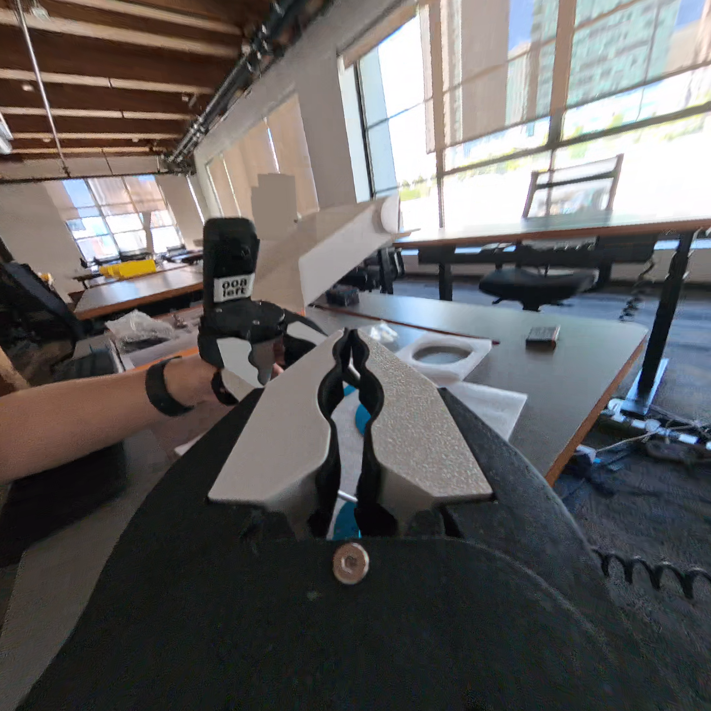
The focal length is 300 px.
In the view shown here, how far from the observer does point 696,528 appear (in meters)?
0.821

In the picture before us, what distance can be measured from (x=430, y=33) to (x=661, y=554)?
447.9 cm

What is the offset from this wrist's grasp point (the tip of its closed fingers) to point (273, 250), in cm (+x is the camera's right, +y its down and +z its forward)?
(-22.3, -27.3, 66.4)

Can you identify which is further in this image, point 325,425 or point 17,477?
point 17,477

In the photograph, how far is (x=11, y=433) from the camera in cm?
29.4

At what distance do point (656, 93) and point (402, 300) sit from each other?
10.117 ft

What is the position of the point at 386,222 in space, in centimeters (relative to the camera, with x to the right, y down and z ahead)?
(6.4, -27.9, 62.3)

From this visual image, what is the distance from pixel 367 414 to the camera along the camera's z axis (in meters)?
0.355

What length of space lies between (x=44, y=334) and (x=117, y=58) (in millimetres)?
3854

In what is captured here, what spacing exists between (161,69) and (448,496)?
6375mm

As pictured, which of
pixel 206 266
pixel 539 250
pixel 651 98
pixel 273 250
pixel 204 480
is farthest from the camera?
pixel 651 98

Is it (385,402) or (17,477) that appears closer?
(385,402)

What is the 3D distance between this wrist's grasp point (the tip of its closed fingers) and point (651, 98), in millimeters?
3573

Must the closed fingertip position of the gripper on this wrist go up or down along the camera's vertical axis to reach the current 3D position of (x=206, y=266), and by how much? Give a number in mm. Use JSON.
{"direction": "up", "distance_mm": 64}

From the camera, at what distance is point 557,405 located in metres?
0.326

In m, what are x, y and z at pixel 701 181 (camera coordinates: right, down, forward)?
(2.566, -1.290, 2.209)

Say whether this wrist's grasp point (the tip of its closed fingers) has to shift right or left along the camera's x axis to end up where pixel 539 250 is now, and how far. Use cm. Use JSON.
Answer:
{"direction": "right", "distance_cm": 76.1}

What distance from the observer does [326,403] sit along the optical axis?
10.3 centimetres

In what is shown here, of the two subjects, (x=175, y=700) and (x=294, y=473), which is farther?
(x=294, y=473)

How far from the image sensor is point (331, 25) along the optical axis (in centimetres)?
354.1

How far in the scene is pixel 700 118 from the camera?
6.903ft

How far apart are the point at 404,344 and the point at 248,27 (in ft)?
16.953

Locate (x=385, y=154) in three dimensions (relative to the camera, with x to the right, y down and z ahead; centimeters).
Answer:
(41.4, -275.7, 409.3)

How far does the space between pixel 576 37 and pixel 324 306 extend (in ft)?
11.071

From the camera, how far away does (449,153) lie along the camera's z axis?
342.7 cm

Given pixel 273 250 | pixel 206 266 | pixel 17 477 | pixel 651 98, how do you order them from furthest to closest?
1. pixel 651 98
2. pixel 273 250
3. pixel 17 477
4. pixel 206 266

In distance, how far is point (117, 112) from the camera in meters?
4.778
